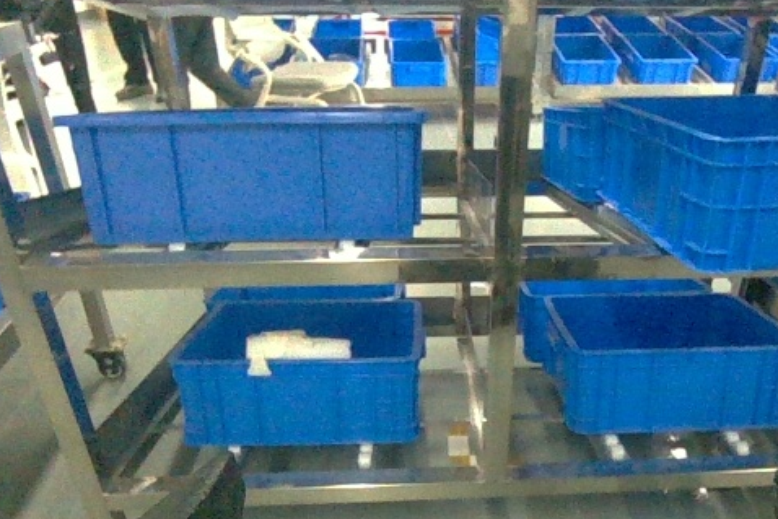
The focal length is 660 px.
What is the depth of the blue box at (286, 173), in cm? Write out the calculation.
Actual span ≈ 45.0 cm
Edges: (81, 178), (418, 171)
Span in the image = √((418 - 81)² + (178 - 171)²) = 337 px
Distance from the camera = focal length · actual span / span in the image = 660 · 45.0 / 337 = 88.1 cm
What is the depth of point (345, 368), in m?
1.114
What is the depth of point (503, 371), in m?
0.990
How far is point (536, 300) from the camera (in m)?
1.466
